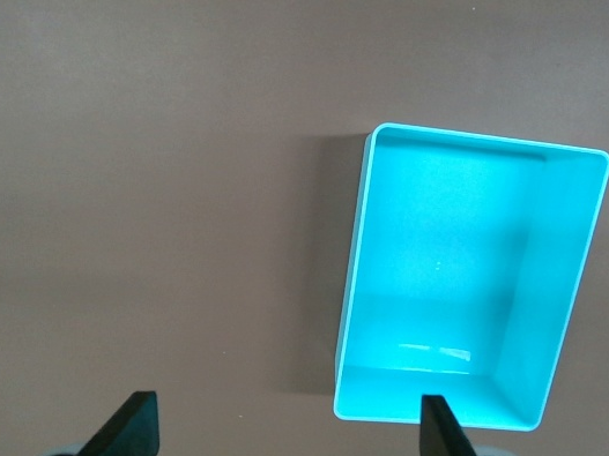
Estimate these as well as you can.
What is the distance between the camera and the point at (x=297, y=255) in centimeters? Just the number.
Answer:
54.3
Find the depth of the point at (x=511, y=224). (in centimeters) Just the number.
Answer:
53.4
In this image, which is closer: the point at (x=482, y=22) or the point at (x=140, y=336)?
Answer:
point at (x=482, y=22)
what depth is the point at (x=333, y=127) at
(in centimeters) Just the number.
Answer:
51.0
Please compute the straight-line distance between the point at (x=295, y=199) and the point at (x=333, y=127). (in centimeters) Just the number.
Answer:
9.3
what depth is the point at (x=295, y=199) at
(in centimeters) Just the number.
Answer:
52.8
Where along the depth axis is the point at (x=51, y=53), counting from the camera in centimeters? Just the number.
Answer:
49.2
